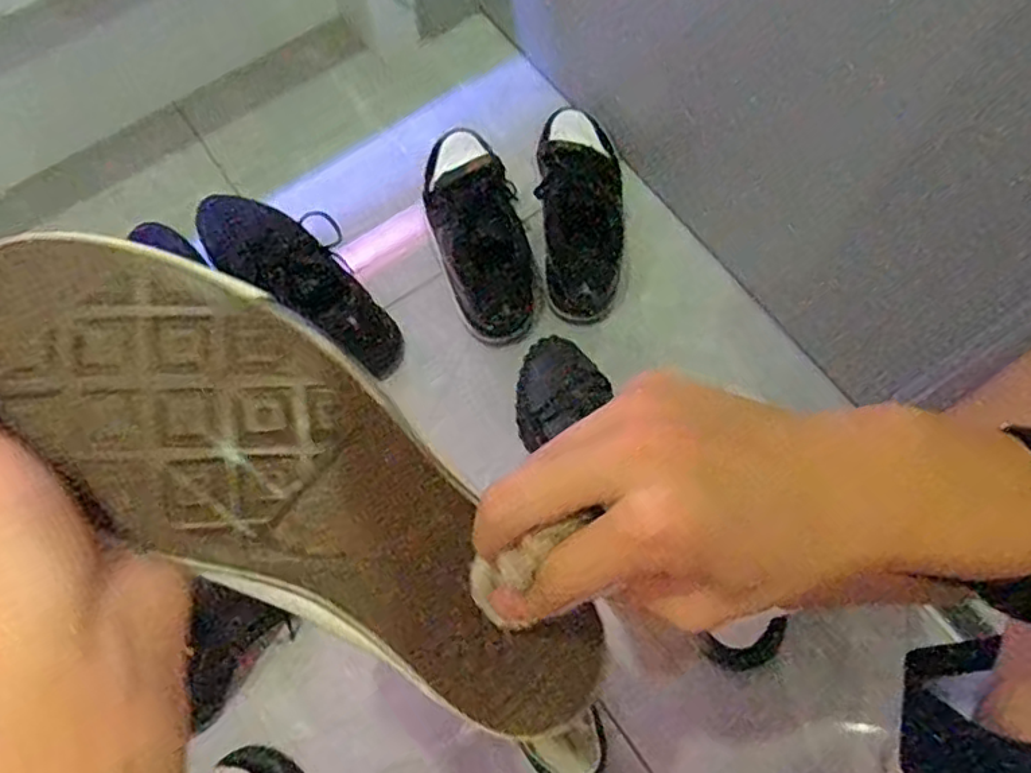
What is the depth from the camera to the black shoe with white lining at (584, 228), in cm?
92.1
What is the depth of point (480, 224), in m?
0.87
